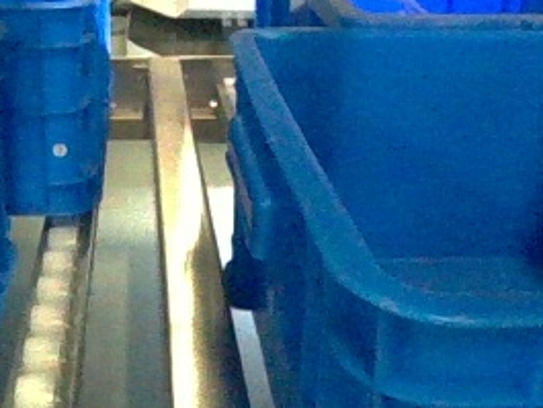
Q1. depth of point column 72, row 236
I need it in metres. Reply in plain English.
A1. It's 0.598 m away.

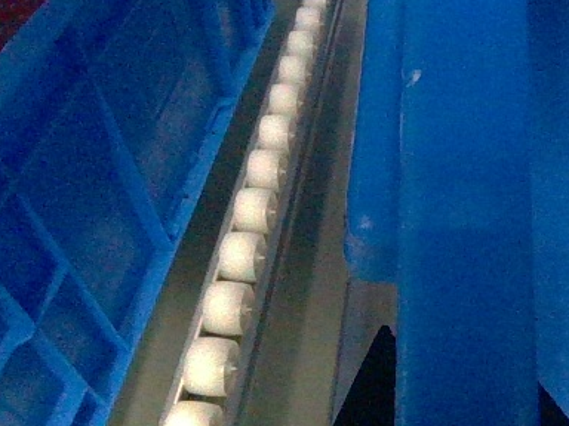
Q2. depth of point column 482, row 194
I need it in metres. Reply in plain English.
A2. It's 0.064 m away.

